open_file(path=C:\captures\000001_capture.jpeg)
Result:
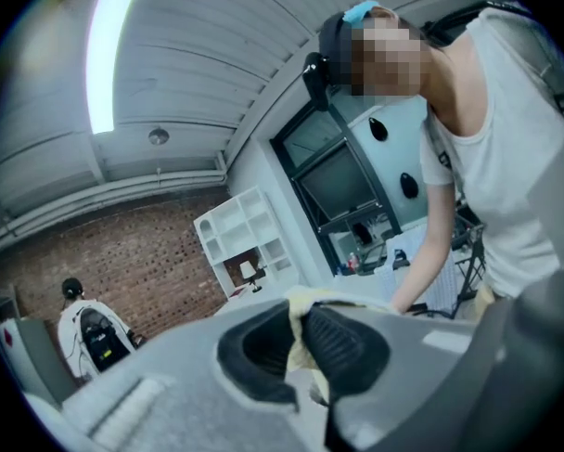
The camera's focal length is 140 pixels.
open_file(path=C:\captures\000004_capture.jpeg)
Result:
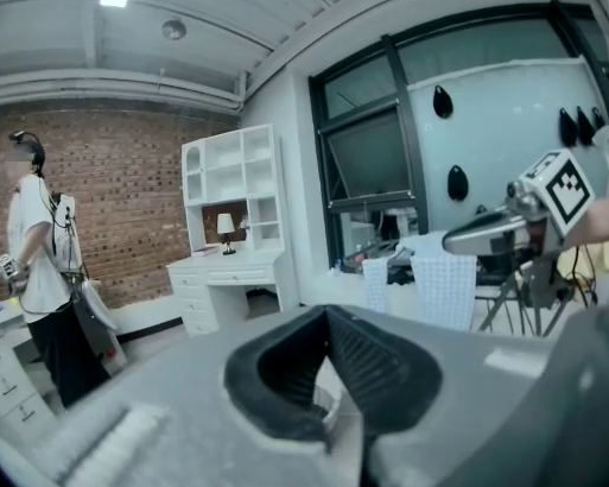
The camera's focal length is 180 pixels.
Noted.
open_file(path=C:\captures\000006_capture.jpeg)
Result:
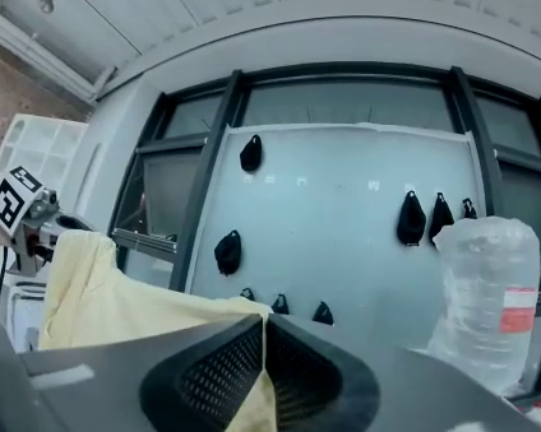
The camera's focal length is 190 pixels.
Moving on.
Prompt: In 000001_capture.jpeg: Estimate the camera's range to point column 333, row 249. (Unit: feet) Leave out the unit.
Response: 6.0

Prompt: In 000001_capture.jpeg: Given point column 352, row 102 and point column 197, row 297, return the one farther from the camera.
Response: point column 197, row 297

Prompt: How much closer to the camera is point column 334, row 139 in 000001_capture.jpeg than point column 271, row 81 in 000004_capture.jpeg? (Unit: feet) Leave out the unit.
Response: 0.7

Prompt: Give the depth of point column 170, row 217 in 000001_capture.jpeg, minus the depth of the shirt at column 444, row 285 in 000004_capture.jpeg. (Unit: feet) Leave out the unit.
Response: 3.8

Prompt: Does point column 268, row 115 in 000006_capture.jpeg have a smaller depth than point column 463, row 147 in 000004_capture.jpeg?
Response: No.

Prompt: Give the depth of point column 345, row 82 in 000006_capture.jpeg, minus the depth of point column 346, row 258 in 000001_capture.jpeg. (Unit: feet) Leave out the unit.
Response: -1.7

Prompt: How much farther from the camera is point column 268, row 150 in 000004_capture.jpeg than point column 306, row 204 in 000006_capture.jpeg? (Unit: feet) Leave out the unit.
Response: 1.7

